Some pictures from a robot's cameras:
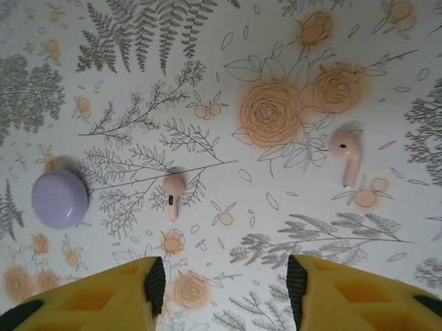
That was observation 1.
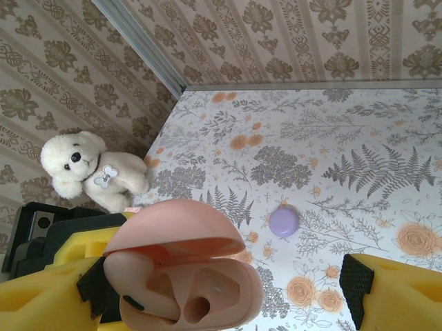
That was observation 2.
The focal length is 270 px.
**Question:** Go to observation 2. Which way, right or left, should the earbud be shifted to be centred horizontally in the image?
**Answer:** right

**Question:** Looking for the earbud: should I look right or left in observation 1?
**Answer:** right

